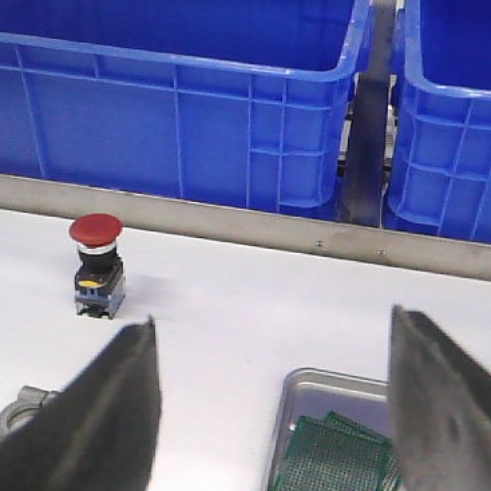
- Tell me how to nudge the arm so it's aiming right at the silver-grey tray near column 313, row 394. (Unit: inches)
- Go 1.2in to the right and 8.8in down.
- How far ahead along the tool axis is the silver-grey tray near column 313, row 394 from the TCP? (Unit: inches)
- Roughly 11.0in ahead of the tips.
